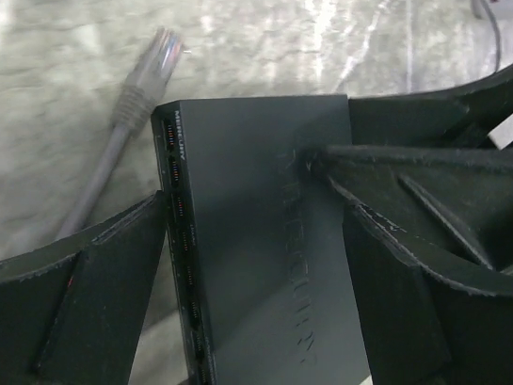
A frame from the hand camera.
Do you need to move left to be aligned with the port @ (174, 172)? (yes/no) yes
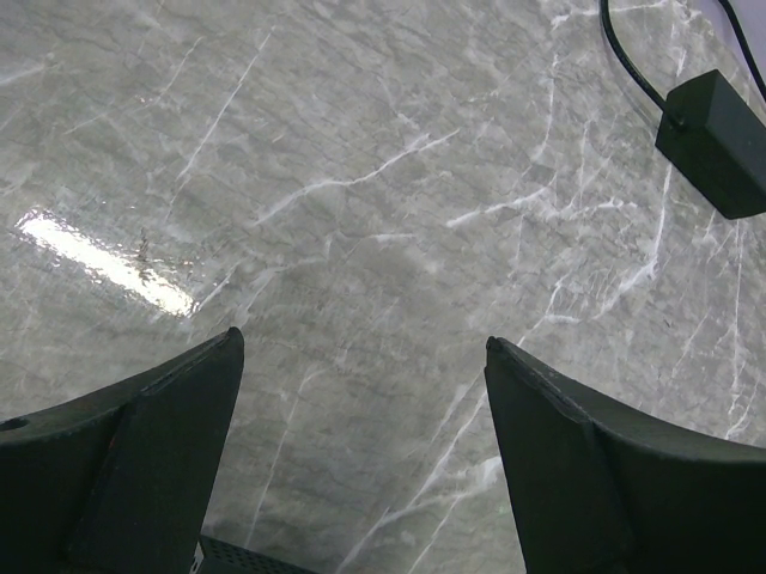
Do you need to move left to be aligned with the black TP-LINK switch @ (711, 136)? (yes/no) no
